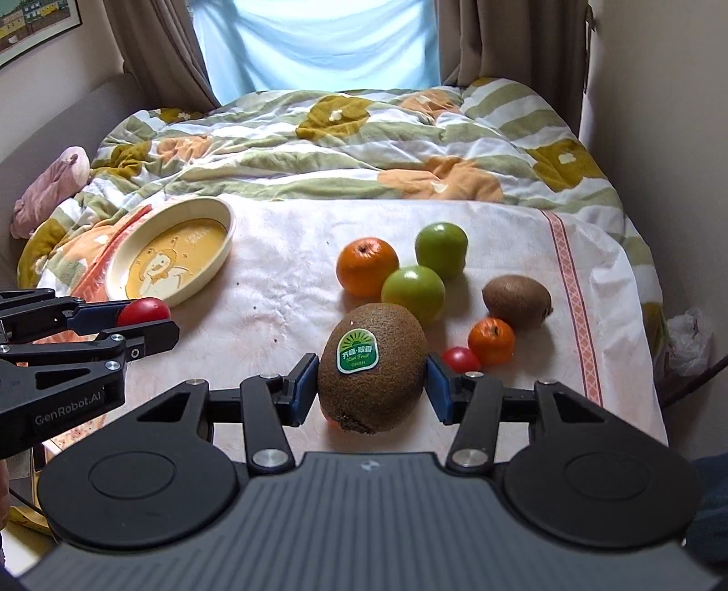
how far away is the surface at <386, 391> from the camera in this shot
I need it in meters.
0.119
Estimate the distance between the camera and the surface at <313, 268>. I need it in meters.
0.362
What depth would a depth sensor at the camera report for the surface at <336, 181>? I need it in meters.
0.777
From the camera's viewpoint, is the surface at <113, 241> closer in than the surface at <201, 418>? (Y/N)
N
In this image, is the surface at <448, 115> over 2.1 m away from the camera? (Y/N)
N
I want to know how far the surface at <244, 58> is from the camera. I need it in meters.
1.352
